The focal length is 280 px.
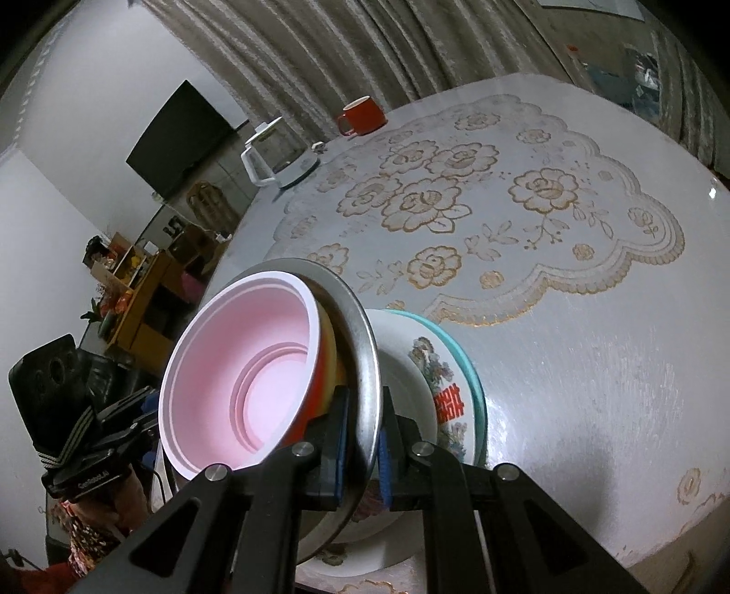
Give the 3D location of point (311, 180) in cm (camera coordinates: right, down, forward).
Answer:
(-10.8, -31.9, 58.5)

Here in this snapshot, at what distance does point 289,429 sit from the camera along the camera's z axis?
9.0 cm

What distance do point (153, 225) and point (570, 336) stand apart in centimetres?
318.6

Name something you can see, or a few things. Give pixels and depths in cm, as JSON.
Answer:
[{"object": "white kettle", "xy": [278, 155], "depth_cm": 59.0}, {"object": "red mug", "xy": [362, 117], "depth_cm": 56.1}, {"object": "steel bowl", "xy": [365, 356], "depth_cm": 10.4}, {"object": "yellow bowl", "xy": [330, 348], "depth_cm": 10.7}]

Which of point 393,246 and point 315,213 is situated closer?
point 393,246

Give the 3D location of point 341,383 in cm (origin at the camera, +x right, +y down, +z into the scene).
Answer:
(-0.7, 2.5, 10.7)

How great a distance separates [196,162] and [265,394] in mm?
2383

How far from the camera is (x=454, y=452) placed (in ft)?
0.435

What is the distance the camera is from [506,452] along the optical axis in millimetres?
148

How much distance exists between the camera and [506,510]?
4.8cm

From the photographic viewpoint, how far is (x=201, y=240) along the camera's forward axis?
7.466 ft

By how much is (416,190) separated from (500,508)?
373mm

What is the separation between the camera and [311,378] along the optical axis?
3.79 inches

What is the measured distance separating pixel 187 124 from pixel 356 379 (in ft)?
7.780

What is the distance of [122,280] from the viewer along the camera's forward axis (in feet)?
7.287

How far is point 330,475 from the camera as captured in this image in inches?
2.68

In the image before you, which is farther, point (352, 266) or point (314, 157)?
point (314, 157)

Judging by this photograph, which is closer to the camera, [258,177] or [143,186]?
[258,177]
